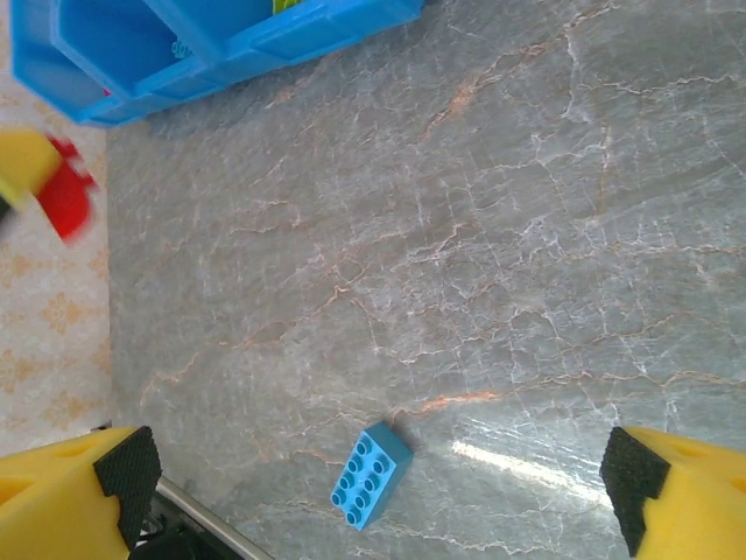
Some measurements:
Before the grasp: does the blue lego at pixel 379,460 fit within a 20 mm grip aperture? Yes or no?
no
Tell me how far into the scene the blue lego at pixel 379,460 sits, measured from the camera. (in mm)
around 280 mm
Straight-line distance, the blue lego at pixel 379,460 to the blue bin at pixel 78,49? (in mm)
around 404 mm
